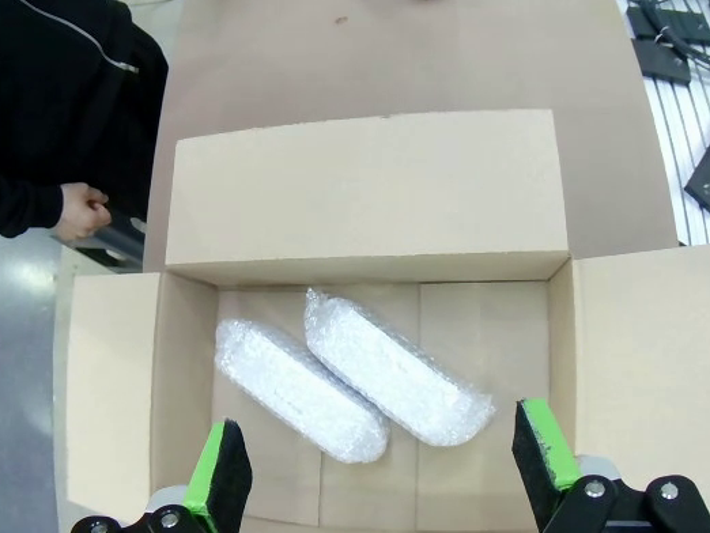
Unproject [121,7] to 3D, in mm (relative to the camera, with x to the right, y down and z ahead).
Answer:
(-368, -416, 647)

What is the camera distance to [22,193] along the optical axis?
570 mm

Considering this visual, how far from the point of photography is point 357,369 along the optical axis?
0.398 m

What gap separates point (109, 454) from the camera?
15.72 inches

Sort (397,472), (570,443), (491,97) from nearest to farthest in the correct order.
1. (570,443)
2. (397,472)
3. (491,97)

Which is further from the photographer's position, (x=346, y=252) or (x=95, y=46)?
(x=95, y=46)

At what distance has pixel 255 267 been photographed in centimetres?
42.2

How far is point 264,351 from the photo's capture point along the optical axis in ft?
1.358

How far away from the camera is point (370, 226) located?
1.275ft

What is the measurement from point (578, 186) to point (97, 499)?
575mm

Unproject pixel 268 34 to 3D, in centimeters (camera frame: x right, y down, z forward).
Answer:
(-11.0, -30.0, 58.2)

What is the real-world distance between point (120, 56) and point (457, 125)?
21.19 inches

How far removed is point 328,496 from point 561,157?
420mm

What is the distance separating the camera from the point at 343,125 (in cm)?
40.7

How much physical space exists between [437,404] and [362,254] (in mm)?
132

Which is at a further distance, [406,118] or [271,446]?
[271,446]

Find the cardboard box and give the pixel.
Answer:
(363, 196)

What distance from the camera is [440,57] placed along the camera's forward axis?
0.527 m
